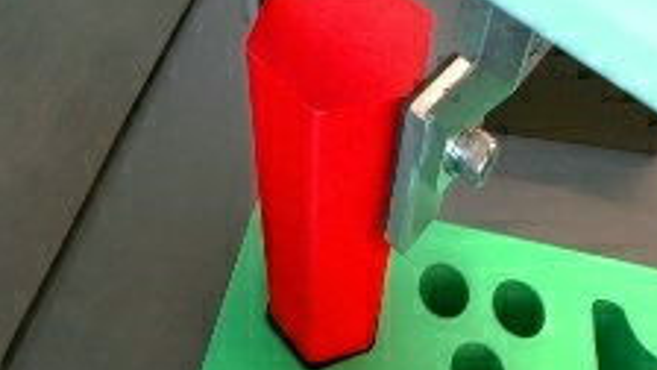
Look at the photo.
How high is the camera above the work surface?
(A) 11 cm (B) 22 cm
(B) 22 cm
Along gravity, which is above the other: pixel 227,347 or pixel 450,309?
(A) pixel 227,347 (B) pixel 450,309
(A) pixel 227,347
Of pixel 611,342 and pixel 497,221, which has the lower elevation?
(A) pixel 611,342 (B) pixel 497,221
(B) pixel 497,221
